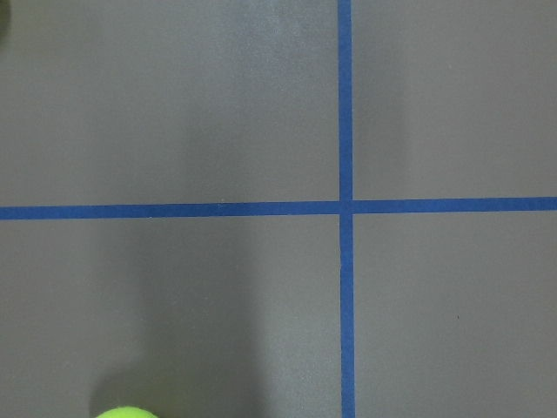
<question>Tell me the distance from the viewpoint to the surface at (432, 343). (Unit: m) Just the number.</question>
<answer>0.305</answer>
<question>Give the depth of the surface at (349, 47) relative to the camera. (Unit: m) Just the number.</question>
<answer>0.301</answer>
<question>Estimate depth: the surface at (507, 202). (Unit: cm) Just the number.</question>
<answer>30.2</answer>
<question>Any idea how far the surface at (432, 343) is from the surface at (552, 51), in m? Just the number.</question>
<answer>0.236</answer>
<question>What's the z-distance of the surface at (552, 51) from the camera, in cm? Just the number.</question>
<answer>29.7</answer>
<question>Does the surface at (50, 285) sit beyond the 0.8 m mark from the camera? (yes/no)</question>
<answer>No</answer>
